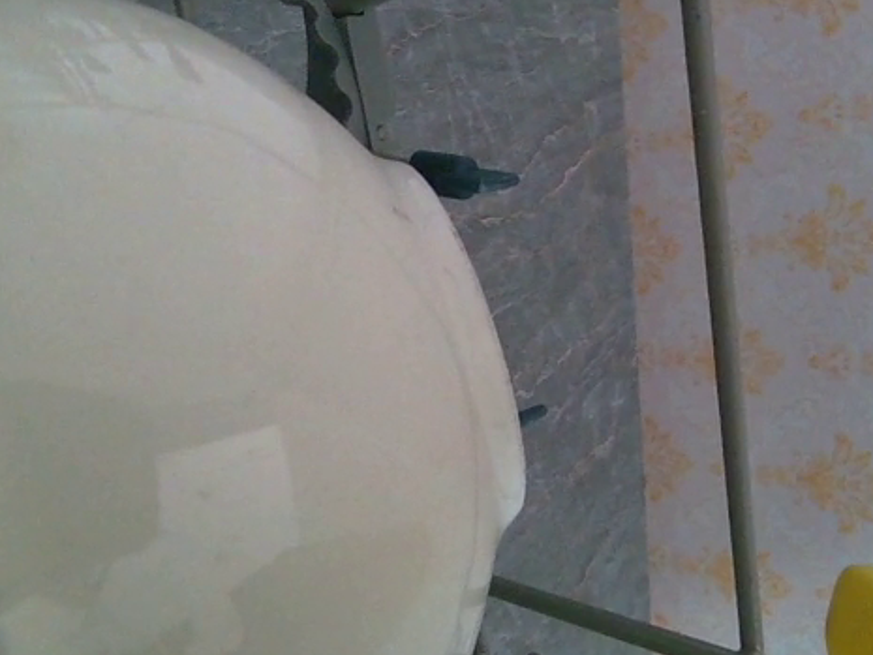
1. Figure out the three-component gripper-frame offset to the dish rack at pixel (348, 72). A rough figure will do.
left: 1 in, up: 2 in and forward: 4 in
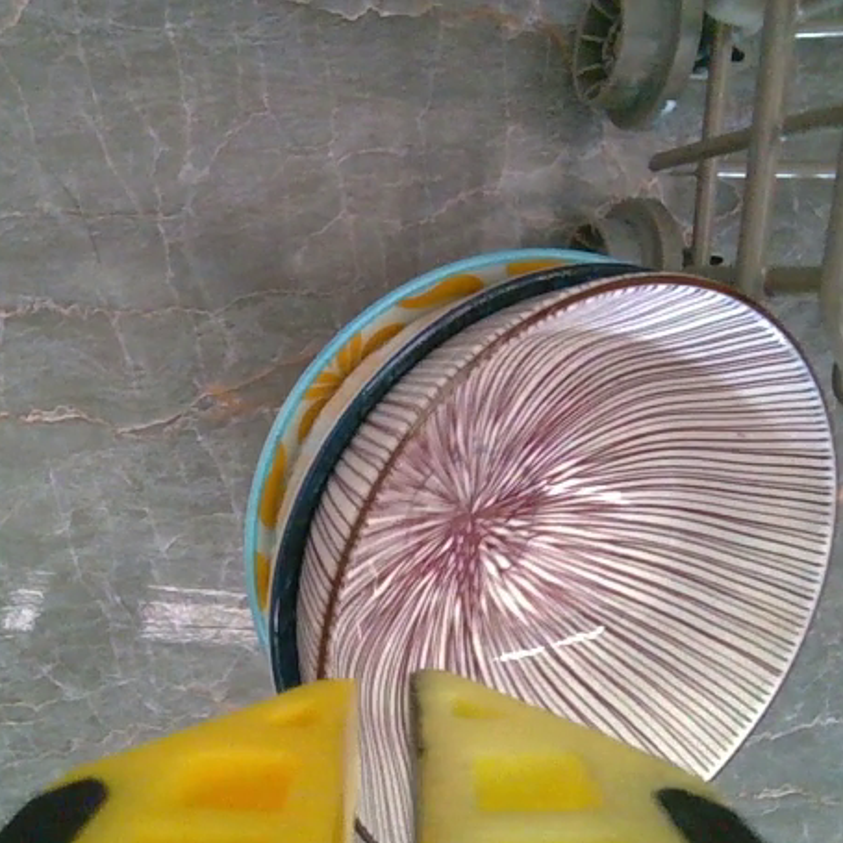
2. Figure out the three-component gripper-frame offset to the rack wheel at pixel (632, 41). A rough figure will do.
right: 2 in, up: 3 in and forward: 5 in
